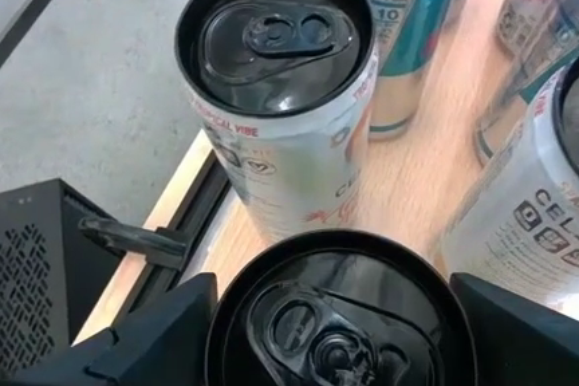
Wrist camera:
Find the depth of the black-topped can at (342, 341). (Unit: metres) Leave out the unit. 0.086
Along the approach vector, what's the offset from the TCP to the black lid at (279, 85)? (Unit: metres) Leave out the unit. 0.023
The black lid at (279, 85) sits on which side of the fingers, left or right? left
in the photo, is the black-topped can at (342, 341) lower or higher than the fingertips lower
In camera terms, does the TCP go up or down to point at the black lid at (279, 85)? up
